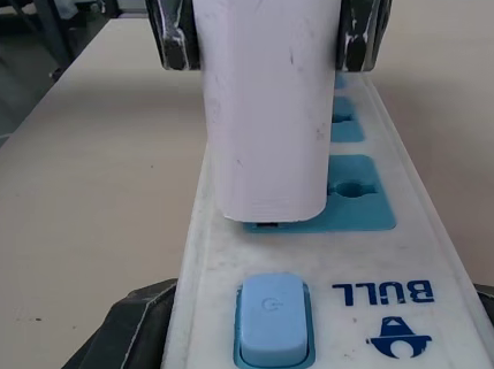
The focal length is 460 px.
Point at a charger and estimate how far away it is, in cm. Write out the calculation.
Pixel: (265, 91)
Edge pixels: (204, 98), (333, 98)
Size in pixels = 333 - 204 = 129 px
Real size ≈ 2.2 cm
Depth = focal length * real size / size in pixels = 460 * 2.2 / 129 = 7.8 cm
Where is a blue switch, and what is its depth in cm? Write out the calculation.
Pixel: (272, 317)
Edge pixels: (235, 321), (310, 321)
Size in pixels = 310 - 235 = 75 px
Real size ≈ 1.2 cm
Depth = focal length * real size / size in pixels = 460 * 1.2 / 75 = 7.4 cm
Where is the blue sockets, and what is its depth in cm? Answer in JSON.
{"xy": [351, 194], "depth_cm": 10.6}
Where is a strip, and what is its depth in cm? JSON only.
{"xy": [312, 321], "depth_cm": 7.3}
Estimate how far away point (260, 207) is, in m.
0.084
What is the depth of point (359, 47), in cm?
7.2
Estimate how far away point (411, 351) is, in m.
0.069
